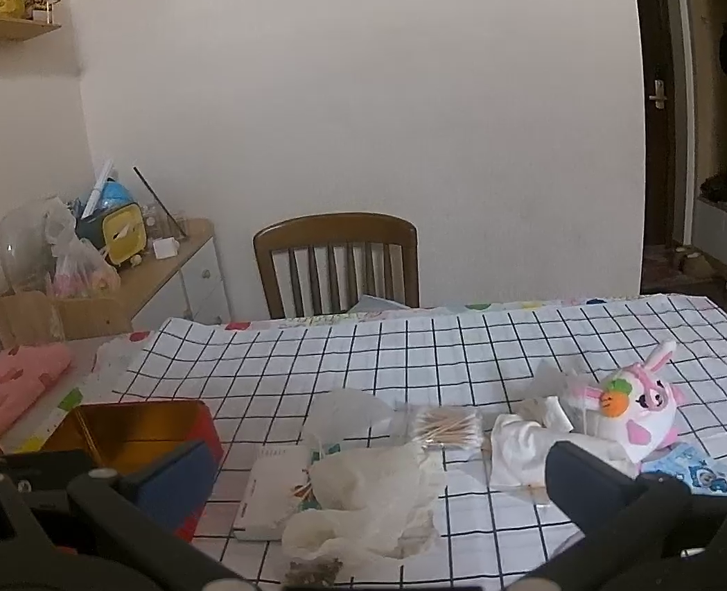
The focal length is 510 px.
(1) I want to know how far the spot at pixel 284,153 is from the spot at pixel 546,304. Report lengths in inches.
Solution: 34.5 in
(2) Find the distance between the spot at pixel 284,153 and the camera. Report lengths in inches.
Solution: 53.8 in
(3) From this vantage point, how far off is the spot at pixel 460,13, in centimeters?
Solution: 121.8 cm
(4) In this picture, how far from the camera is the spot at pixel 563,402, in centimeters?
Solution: 42.5 cm
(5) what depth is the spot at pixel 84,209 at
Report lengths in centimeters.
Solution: 116.5 cm
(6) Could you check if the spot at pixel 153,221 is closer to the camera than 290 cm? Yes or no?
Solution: yes
